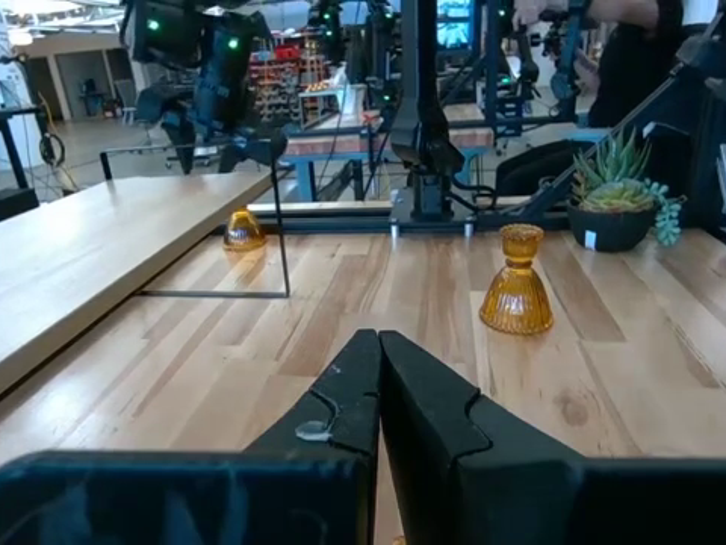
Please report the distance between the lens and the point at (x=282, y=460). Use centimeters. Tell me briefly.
The depth at the point at (x=282, y=460) is 3.6cm.
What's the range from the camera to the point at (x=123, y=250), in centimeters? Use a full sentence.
The z-distance from the camera to the point at (x=123, y=250) is 31.6cm.
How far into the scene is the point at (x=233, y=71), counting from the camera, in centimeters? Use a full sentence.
The point at (x=233, y=71) has a depth from the camera of 54.9cm.
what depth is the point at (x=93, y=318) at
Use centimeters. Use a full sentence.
From the viewpoint of this photo, the point at (x=93, y=318) is 24.7cm away.
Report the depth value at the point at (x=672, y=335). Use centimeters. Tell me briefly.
The depth of the point at (x=672, y=335) is 44.0cm.
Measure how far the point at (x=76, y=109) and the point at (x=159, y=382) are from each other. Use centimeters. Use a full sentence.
The straight-line distance between the point at (x=76, y=109) and the point at (x=159, y=382) is 409.7cm.
